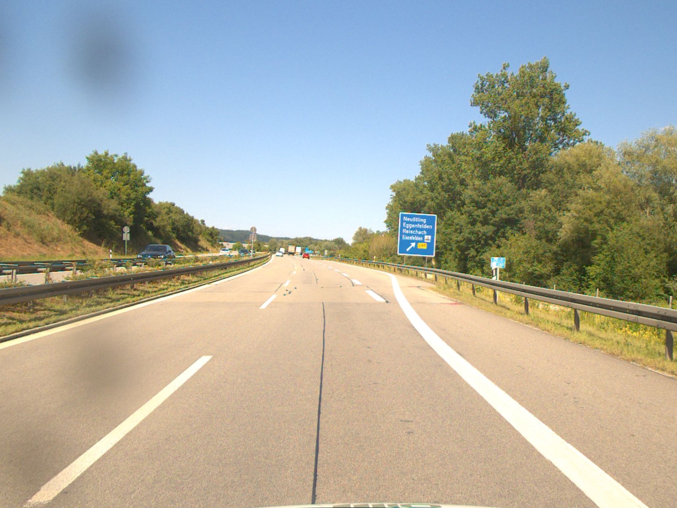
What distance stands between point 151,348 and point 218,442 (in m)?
5.89

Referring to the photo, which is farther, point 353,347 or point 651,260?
point 651,260

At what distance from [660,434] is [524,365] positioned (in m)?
3.63

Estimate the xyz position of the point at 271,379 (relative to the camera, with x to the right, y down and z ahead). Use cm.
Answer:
(-83, 147, 844)

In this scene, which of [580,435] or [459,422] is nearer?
[580,435]

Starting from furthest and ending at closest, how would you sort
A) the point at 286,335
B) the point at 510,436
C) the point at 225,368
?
the point at 286,335 → the point at 225,368 → the point at 510,436

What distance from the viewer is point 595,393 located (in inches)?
297

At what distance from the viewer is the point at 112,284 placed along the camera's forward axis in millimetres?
19620

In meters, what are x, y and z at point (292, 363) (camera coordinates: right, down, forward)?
(-0.66, 1.49, 9.80)

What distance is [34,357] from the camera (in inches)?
405

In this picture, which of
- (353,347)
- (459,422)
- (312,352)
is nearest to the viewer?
(459,422)

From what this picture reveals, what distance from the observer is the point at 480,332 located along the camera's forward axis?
528 inches

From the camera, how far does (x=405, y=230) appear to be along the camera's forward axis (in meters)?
63.8

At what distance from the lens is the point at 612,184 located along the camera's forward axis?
4939 cm

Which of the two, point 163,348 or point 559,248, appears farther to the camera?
point 559,248

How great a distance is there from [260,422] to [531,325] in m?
9.97

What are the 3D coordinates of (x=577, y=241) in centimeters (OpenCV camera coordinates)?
(2252, -108, 6388)

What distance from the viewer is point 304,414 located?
6.55 m

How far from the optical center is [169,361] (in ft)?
32.4

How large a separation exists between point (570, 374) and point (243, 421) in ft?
14.8

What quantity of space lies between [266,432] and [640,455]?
3.07 m

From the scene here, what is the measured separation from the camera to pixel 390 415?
6.51 meters

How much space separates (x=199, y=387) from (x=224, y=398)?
0.76m
